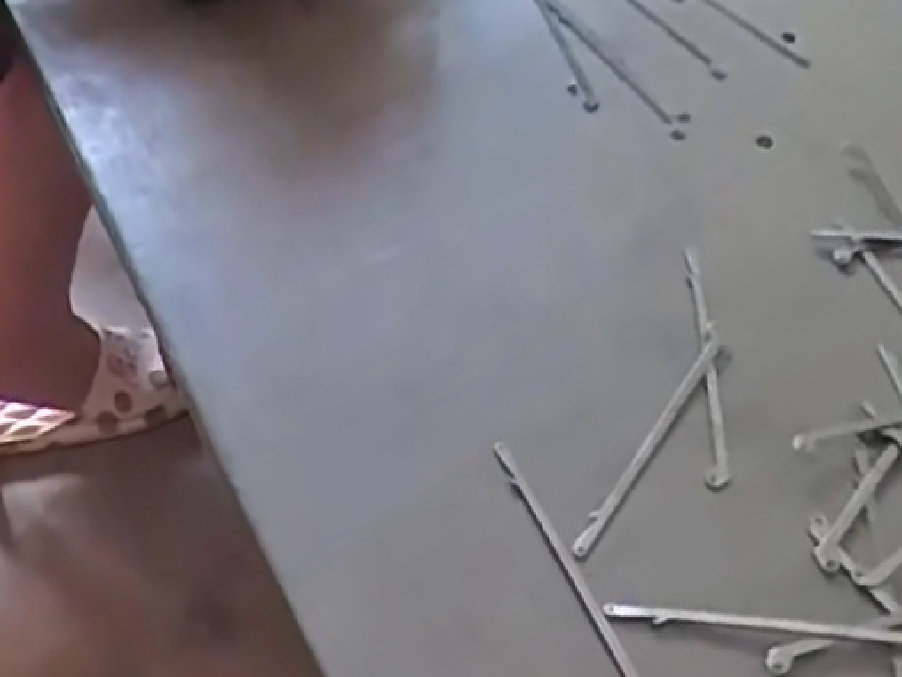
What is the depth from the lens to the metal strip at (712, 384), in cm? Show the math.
Edge pixels: (695, 251), (719, 490)
Physical size across the line of sight ≈ 8.5 cm
Size in pixels = √((719 - 695)² + (490 - 251)²) = 240 px
Focal length ≈ 1150 px
Distance = focal length · physical size / size in pixels = 1150 · 8.5 / 240 = 40.7 cm
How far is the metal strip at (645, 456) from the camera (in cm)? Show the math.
Edge pixels: (719, 339), (575, 556)
Physical size across the line of sight ≈ 8.7 cm
Size in pixels = √((719 - 575)² + (556 - 339)²) = 260 px
Distance = focal length · physical size / size in pixels = 1150 · 8.7 / 260 = 38.5 cm
